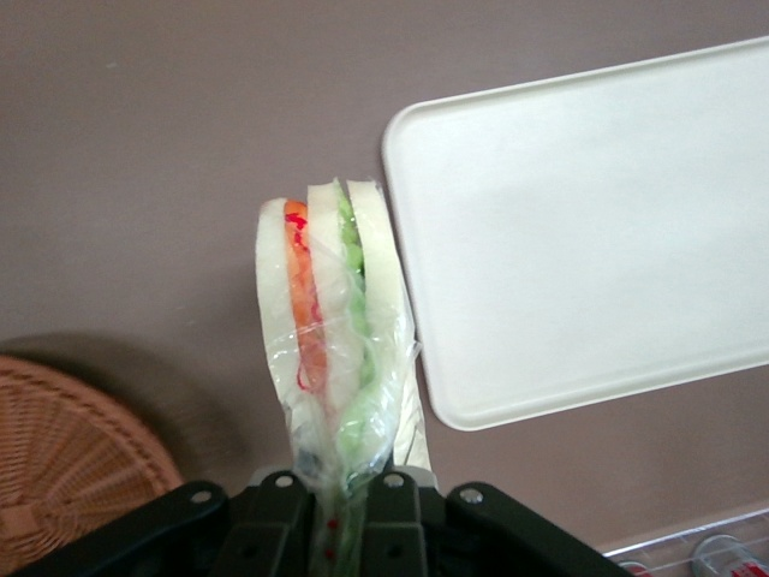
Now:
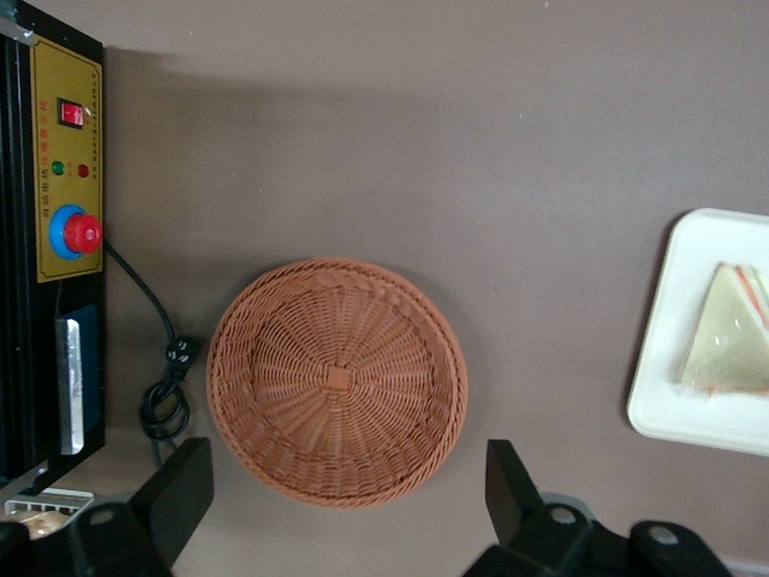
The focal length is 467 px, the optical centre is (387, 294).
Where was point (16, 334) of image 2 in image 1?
out of view
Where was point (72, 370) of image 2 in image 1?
out of view
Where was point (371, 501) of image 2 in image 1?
out of view
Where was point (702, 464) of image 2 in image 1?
[561, 436]
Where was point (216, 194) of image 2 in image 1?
out of view
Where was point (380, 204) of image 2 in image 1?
out of view
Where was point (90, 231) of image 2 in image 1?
out of view
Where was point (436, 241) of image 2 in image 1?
[75, 279]
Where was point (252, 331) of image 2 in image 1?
out of view
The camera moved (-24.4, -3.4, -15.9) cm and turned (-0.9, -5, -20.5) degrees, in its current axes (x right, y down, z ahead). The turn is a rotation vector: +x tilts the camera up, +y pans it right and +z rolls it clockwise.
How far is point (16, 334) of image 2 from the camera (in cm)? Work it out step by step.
Same point in image 1: out of view, so can't triangulate
Depth by eye ≈ 44.7 cm
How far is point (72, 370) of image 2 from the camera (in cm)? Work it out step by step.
Same point in image 1: out of view, so can't triangulate
Depth by eye ≈ 48.1 cm
